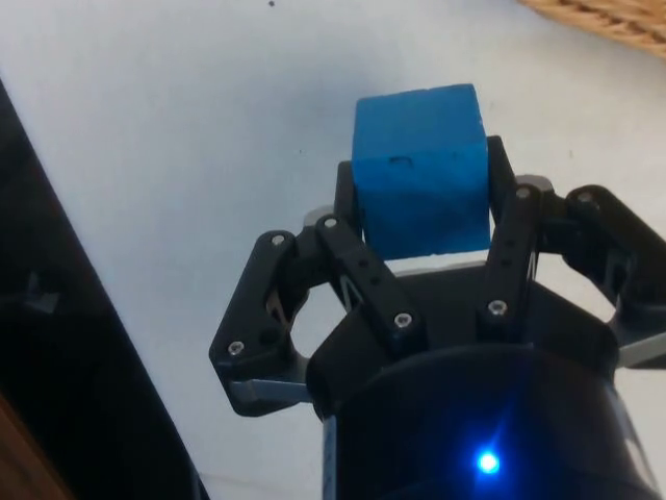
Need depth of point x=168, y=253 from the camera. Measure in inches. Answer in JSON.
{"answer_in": 17.5}
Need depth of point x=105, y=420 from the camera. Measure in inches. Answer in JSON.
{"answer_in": 41.0}
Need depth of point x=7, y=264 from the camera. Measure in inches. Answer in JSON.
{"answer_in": 51.5}
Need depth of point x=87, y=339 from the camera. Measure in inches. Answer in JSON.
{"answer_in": 45.5}
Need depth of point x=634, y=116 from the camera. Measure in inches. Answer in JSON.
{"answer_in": 13.9}
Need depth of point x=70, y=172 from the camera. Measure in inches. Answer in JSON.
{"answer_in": 16.0}
